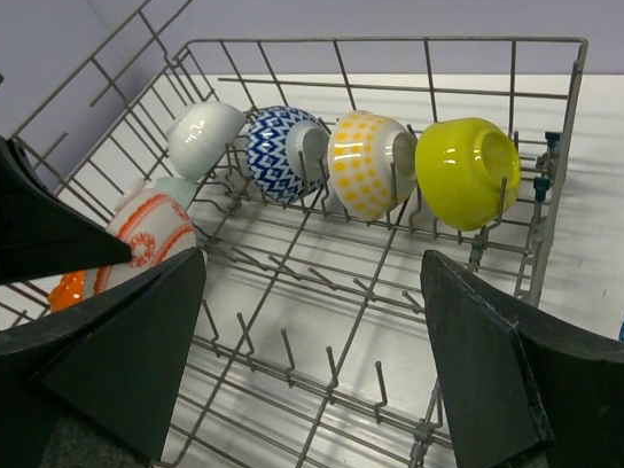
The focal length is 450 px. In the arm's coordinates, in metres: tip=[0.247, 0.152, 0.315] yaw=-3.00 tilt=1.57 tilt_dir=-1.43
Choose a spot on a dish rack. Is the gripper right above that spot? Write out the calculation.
Dish rack: at (310, 383)
Going straight down, the gripper lands at: (426, 449)
Gap right in the picture: about -0.102 m
Gap up in the picture: about 0.062 m
Picture right, in the arm's axes = (cos(yaw), sin(yaw)) = (cos(-3.00), sin(-3.00)) = (-0.990, -0.141)
Picture up, in the arm's axes = (-sin(yaw), cos(yaw)) = (0.141, -0.990)
Move = gap right * picture right + gap up * picture up = -0.102 * (-0.990, -0.141) + 0.062 * (0.141, -0.990) = (0.110, -0.047) m
New position = tip + move = (0.247, 0.152) + (0.110, -0.047) = (0.357, 0.105) m
Distance to move = sqrt(0.110^2 + (-0.047)^2) = 0.120 m
Lined up (within 0.02 m)? 0.120 >= 0.02, so no
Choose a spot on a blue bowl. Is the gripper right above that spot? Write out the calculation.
Blue bowl: at (282, 132)
Going straight down, the gripper lands at: (426, 449)
Gap right in the picture: about -0.102 m
Gap up in the picture: about 0.293 m
Picture right, in the arm's axes = (cos(yaw), sin(yaw)) = (cos(-3.00), sin(-3.00)) = (-0.990, -0.141)
Picture up, in the arm's axes = (-sin(yaw), cos(yaw)) = (0.141, -0.990)
Move = gap right * picture right + gap up * picture up = -0.102 * (-0.990, -0.141) + 0.293 * (0.141, -0.990) = (0.142, -0.276) m
New position = tip + move = (0.247, 0.152) + (0.142, -0.276) = (0.389, -0.124) m
Distance to move = sqrt(0.142^2 + (-0.276)^2) = 0.310 m
Lined up (within 0.02 m)? 0.310 >= 0.02, so no
